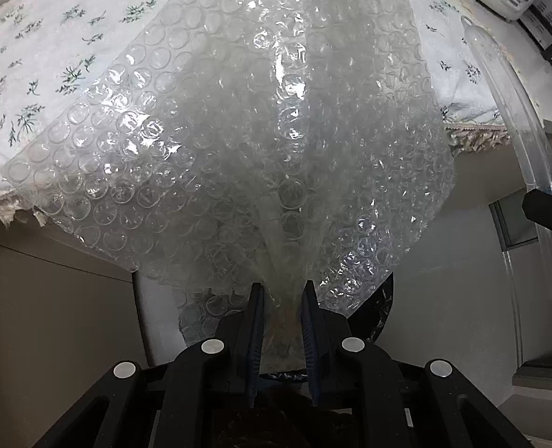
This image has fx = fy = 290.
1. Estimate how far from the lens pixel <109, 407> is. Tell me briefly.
From the lens, pixel <109, 407> is about 48 mm away.
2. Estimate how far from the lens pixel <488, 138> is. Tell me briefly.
From the lens, pixel <488, 138> is about 301 mm away.
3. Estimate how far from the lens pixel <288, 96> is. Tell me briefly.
From the lens, pixel <288, 96> is about 128 mm away.
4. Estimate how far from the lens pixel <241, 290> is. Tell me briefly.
From the lens, pixel <241, 290> is about 121 mm away.
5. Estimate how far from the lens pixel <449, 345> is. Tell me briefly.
From the lens, pixel <449, 345> is about 1006 mm away.
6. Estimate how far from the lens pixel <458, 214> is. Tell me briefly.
From the lens, pixel <458, 214> is about 1183 mm away.
